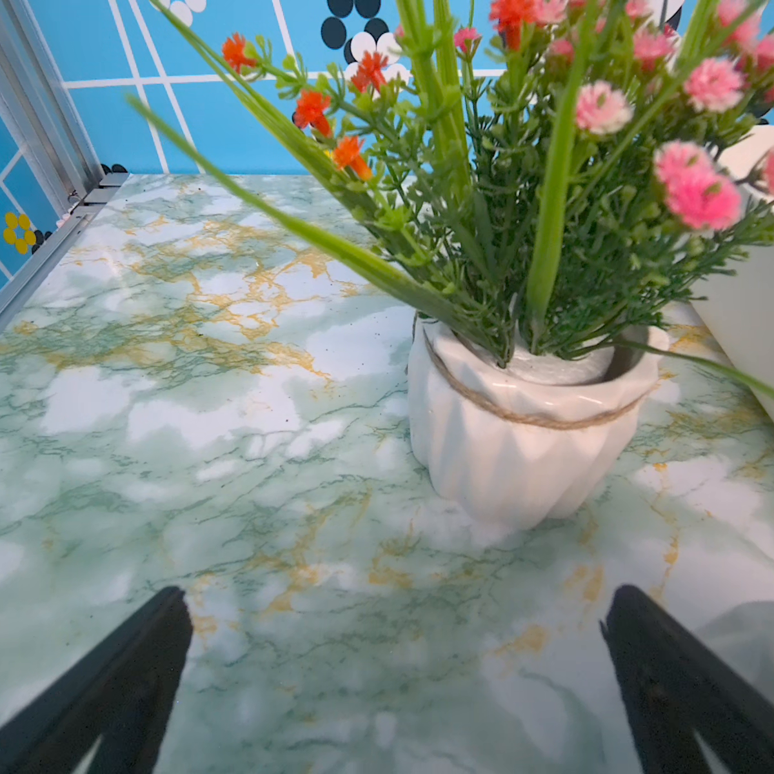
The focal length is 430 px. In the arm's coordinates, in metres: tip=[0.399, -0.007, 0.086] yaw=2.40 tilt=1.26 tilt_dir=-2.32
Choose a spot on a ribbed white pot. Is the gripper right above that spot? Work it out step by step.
Ribbed white pot: pixel (522, 429)
Going straight down, the gripper lands at: (384, 687)
Gap right in the picture: about 0.043 m
Gap up in the picture: about 0.053 m
Picture right, in the arm's axes = (cos(yaw), sin(yaw)) = (cos(2.40), sin(2.40)) = (-0.737, 0.675)
Picture up, in the arm's axes = (-sin(yaw), cos(yaw)) = (-0.675, -0.737)
Move = gap right * picture right + gap up * picture up = 0.043 * (-0.737, 0.675) + 0.053 * (-0.675, -0.737) = (-0.067, -0.010) m
New position = tip + move = (0.399, -0.007) + (-0.067, -0.010) = (0.332, -0.017) m
Length of the move = sqrt((-0.067)^2 + (-0.010)^2) = 0.068 m
Lined up (within 0.02 m)? 0.068 >= 0.02, so no
